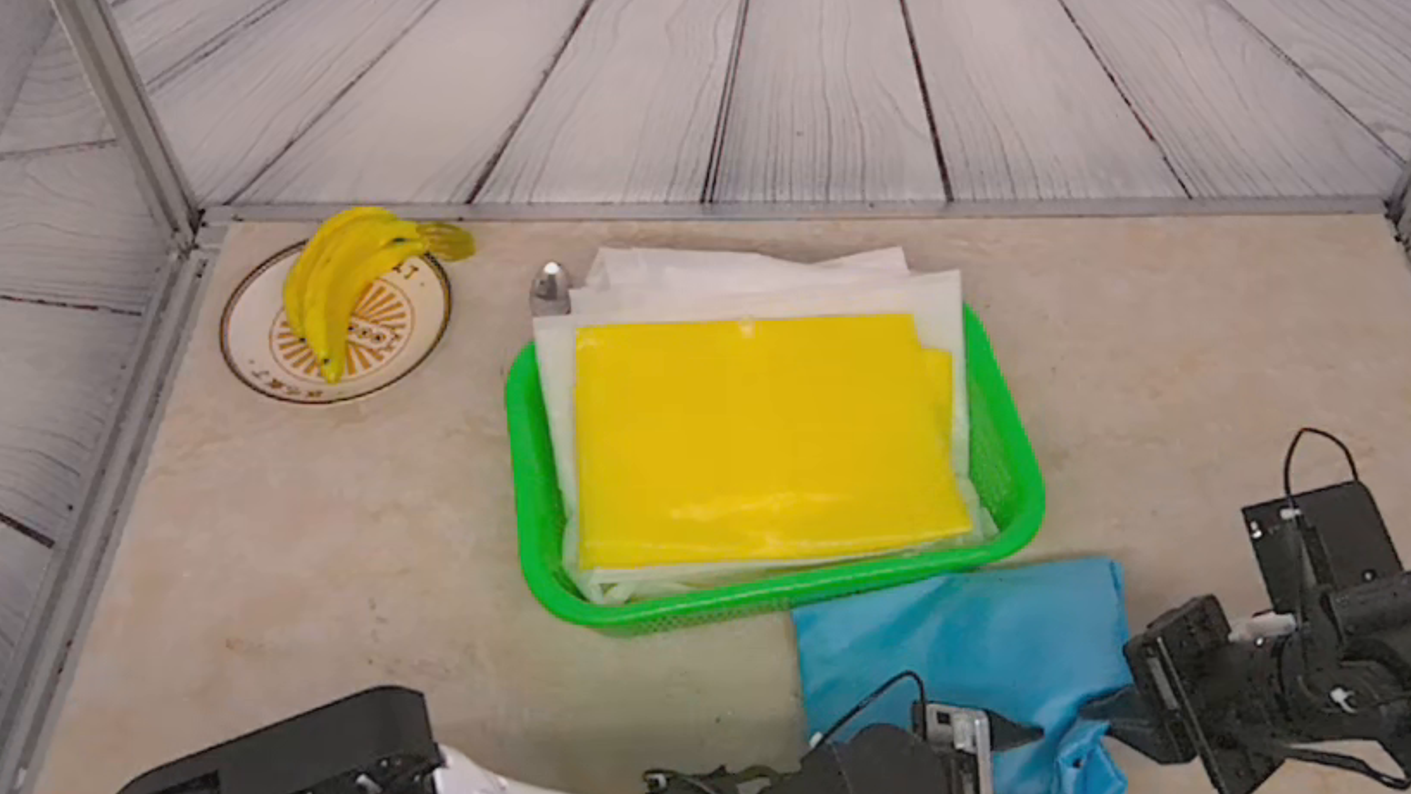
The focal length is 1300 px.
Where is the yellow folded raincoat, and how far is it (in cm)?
(735, 428), 96.2 cm
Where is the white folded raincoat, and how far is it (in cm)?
(616, 287), 101.2 cm
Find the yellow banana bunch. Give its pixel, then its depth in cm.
(344, 249), 112.4 cm
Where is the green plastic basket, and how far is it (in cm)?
(1009, 466), 93.7 cm
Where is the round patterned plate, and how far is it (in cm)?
(399, 323), 114.6 cm
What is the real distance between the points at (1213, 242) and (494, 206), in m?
0.684
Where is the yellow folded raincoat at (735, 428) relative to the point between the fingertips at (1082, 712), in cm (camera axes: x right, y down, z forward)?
-21.3, -16.0, 15.7
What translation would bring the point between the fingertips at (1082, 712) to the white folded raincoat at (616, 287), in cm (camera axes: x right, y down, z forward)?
-30.5, -26.5, 20.7
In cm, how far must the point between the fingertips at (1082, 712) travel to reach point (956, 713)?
10.8
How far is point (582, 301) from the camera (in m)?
1.014
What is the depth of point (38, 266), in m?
1.031
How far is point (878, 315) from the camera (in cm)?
101.8
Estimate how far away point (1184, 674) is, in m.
0.719
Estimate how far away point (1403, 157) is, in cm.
123.6
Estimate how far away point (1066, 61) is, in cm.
115.1
